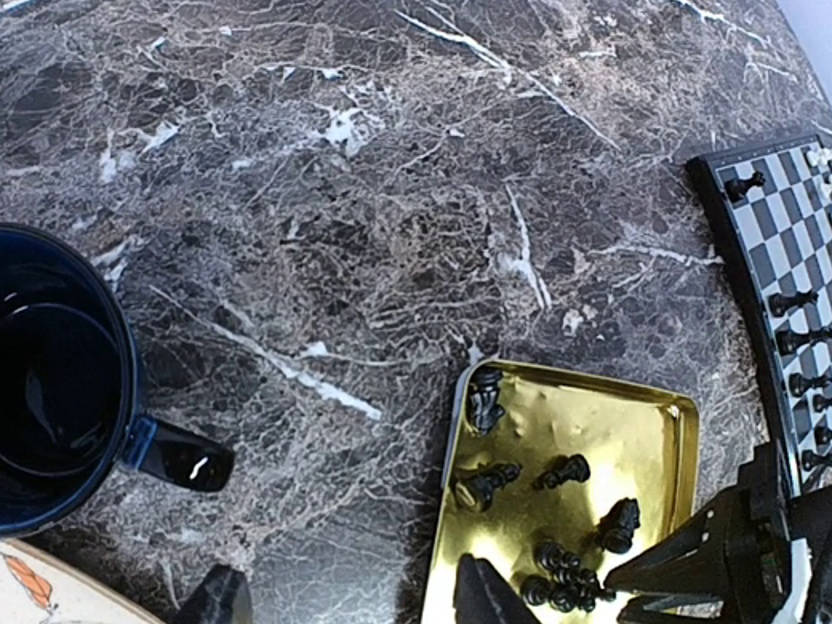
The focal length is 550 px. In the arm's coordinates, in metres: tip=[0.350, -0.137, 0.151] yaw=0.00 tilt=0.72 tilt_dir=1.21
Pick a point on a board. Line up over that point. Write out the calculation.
Board: pixel (778, 234)
Spot straight below the gripper: (254, 500)
Gap right in the image: about 0.403 m
Gap up in the image: about 0.157 m
Image right, in the arm's axes = (cos(yaw), sin(yaw)) = (cos(0.00), sin(0.00)) = (1.000, 0.000)
Image up, in the arm's axes = (-sin(yaw), cos(yaw)) = (0.000, 1.000)
Move = gap right * image right + gap up * image up = 0.403 * (1.000, 0.000) + 0.157 * (0.000, 1.000) = (0.403, 0.157) m
New position = tip + move = (0.350, -0.137) + (0.403, 0.157) = (0.753, 0.020) m
Length of the move = sqrt(0.403^2 + 0.157^2) = 0.433 m
Lined up before moving (within 0.02 m)? 0.433 >= 0.02, so no
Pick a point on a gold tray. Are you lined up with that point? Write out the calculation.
Gold tray: pixel (636, 431)
Spot straight below the gripper: (254, 500)
Gap right in the image: about 0.216 m
Gap up in the image: about 0.020 m
Image right, in the arm's axes = (cos(yaw), sin(yaw)) = (cos(0.00), sin(0.00)) = (1.000, 0.000)
Image up, in the arm's axes = (-sin(yaw), cos(yaw)) = (0.000, 1.000)
Move = gap right * image right + gap up * image up = 0.216 * (1.000, 0.000) + 0.020 * (0.000, 1.000) = (0.216, 0.020) m
New position = tip + move = (0.350, -0.137) + (0.216, 0.020) = (0.566, -0.117) m
Length of the move = sqrt(0.216^2 + 0.020^2) = 0.217 m
Lined up (within 0.02 m)? 0.217 >= 0.02, so no
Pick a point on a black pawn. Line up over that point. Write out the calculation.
Black pawn: pixel (735, 186)
Spot straight below the gripper: (254, 500)
Gap right in the image: about 0.335 m
Gap up in the image: about 0.184 m
Image right, in the arm's axes = (cos(yaw), sin(yaw)) = (cos(0.00), sin(0.00)) = (1.000, 0.000)
Image up, in the arm's axes = (-sin(yaw), cos(yaw)) = (0.000, 1.000)
Move = gap right * image right + gap up * image up = 0.335 * (1.000, 0.000) + 0.184 * (0.000, 1.000) = (0.335, 0.184) m
New position = tip + move = (0.350, -0.137) + (0.335, 0.184) = (0.685, 0.047) m
Length of the move = sqrt(0.335^2 + 0.184^2) = 0.382 m
Lined up before moving (within 0.02 m)? 0.382 >= 0.02, so no
